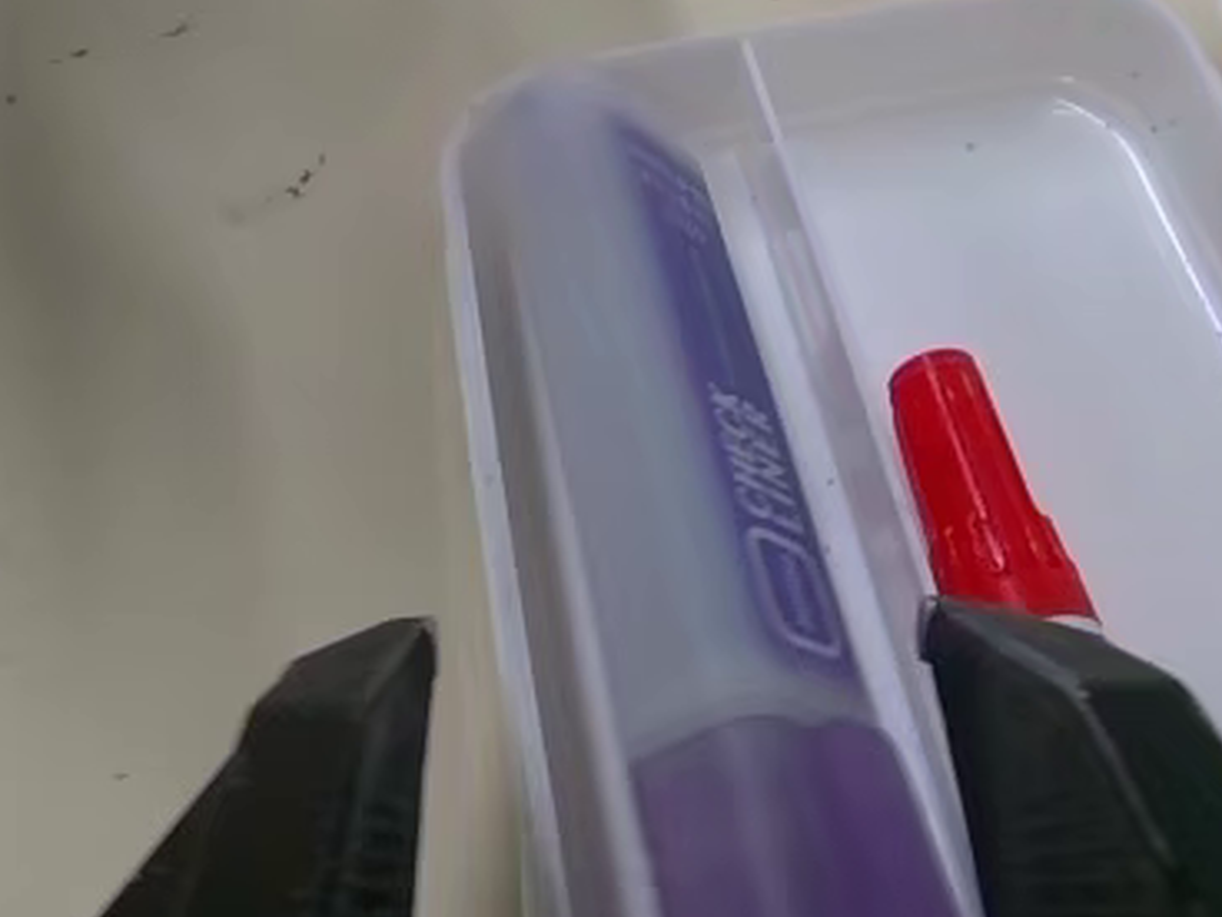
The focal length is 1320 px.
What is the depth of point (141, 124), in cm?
17.5
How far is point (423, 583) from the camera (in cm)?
13.9
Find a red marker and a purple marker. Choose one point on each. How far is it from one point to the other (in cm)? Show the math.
Red marker: pixel (977, 490), depth ≈ 13.2 cm
Purple marker: pixel (675, 450), depth ≈ 12.5 cm
Difference in the image plane ≈ 3.1 cm
Depth difference = 13.2 − 12.5 = 0.7 cm
Total distance = √(difference in the image plane² + depth difference²) = √(3.1² + 0.7²) = 3.2 cm
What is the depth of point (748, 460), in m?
0.13
